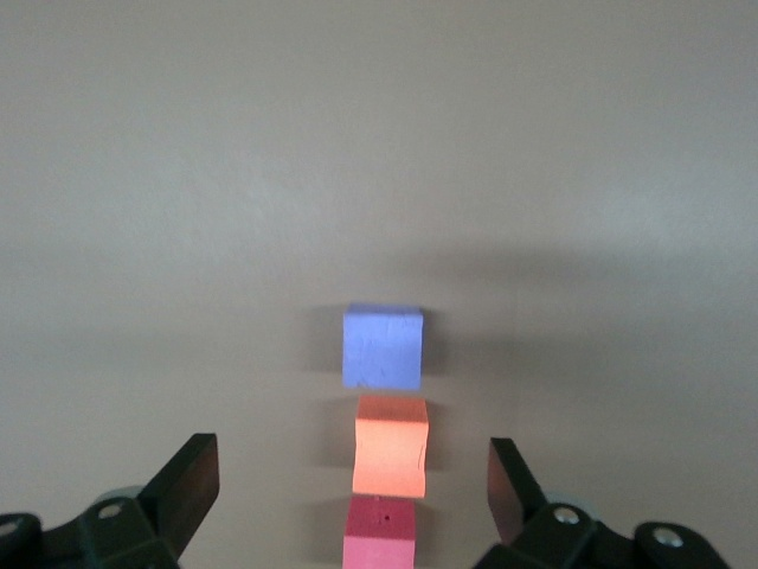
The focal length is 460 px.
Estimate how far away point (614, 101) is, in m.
0.390
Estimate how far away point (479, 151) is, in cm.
39.8
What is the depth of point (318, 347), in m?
0.422
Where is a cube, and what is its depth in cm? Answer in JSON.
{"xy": [380, 530], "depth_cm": 39.4}
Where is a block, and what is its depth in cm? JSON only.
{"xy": [380, 332], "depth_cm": 35.9}
